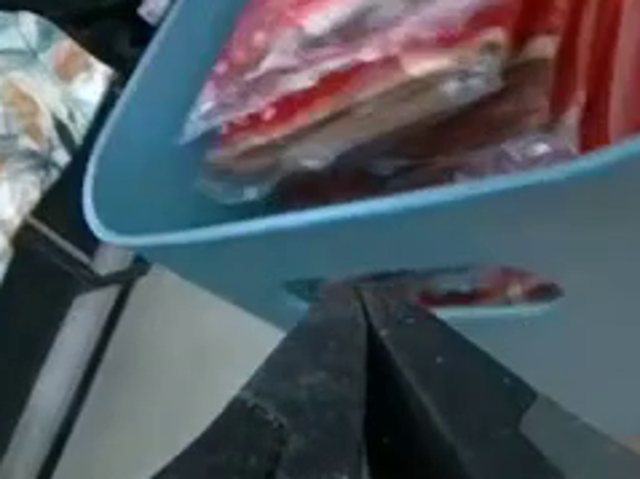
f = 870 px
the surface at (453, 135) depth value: 0.19 metres.
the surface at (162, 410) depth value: 1.86 metres.
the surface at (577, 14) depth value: 0.19 metres.
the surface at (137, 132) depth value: 0.23 metres.
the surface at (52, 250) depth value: 2.19 metres.
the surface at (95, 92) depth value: 2.36 metres.
